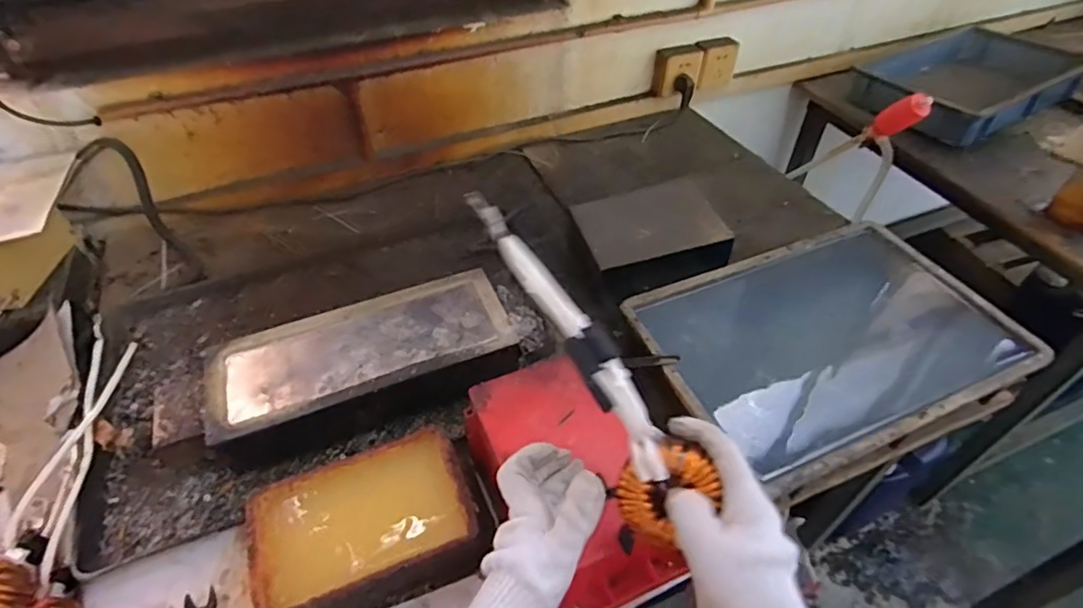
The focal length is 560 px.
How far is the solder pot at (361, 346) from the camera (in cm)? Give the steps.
Edges: (203, 407), (500, 302)
True size: about 37.8 cm
Apparent size = sqrt((500 - 203)^2 + (407 - 302)^2) = 315 px
Distance = focal length * true size / apparent size = 560 * 37.8 / 315 = 67.2 cm
